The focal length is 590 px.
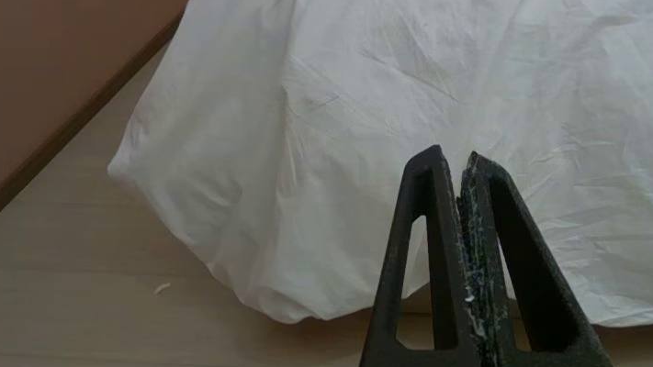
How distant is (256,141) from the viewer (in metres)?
0.733

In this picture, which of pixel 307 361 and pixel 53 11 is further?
pixel 53 11

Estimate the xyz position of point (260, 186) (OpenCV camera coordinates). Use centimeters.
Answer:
(-7.7, 0.4, 74.1)

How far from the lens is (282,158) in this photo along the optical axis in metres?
0.687

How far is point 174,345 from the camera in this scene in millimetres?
999

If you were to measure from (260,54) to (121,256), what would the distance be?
638mm

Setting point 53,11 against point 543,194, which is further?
point 53,11

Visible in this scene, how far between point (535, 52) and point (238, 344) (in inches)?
25.70

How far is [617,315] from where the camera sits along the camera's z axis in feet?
2.226

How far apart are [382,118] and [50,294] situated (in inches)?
30.45

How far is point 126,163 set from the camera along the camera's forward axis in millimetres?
837

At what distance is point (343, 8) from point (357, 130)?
0.138m

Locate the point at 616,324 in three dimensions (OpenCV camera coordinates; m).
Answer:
(0.352, 0.172, 0.678)

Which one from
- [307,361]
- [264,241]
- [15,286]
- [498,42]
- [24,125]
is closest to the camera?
[498,42]

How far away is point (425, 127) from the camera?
0.629 m

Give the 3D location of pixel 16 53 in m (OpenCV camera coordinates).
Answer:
(-0.660, -0.281, 1.403)

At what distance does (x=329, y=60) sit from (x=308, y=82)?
33 millimetres

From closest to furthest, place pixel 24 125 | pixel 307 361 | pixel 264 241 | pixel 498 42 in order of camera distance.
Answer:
pixel 498 42 < pixel 264 241 < pixel 307 361 < pixel 24 125

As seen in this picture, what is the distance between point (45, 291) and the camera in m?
1.137

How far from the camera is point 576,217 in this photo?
649 millimetres

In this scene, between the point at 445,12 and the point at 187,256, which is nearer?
the point at 445,12

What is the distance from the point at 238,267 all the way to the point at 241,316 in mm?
232

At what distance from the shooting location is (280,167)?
27.23 inches
